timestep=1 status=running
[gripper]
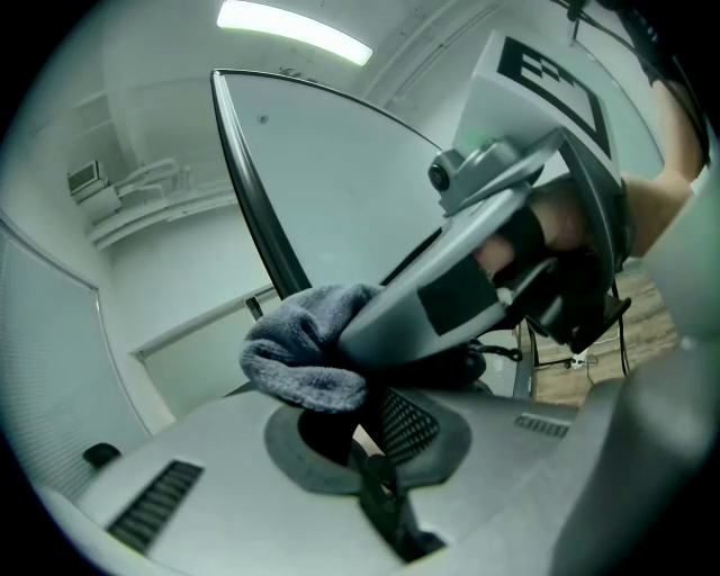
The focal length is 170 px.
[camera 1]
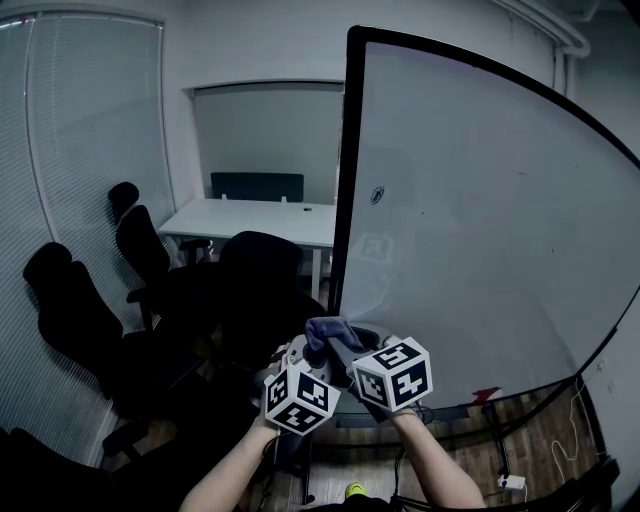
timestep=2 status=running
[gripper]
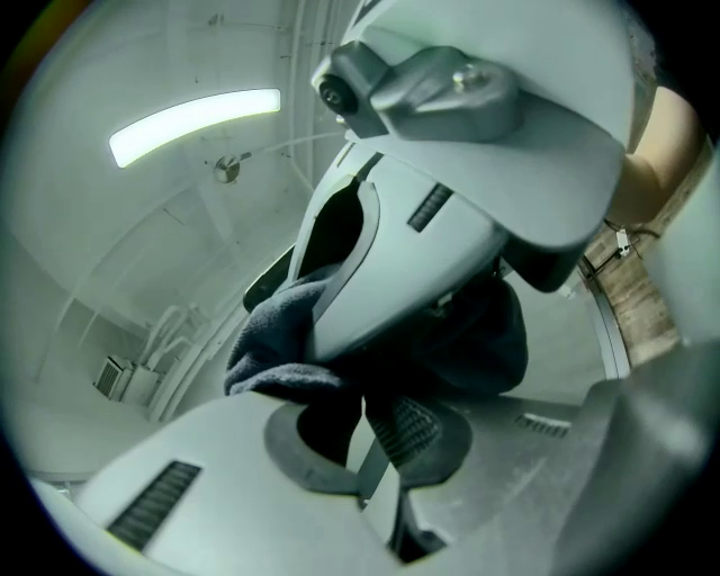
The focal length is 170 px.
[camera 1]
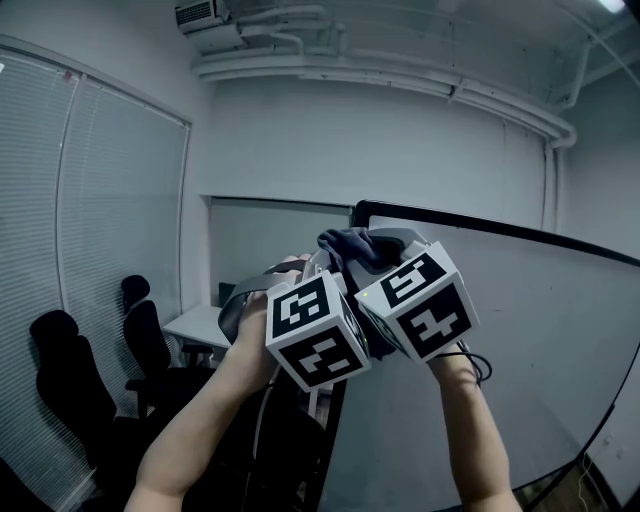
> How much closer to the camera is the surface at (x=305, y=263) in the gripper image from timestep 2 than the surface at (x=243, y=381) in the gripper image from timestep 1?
4 ft
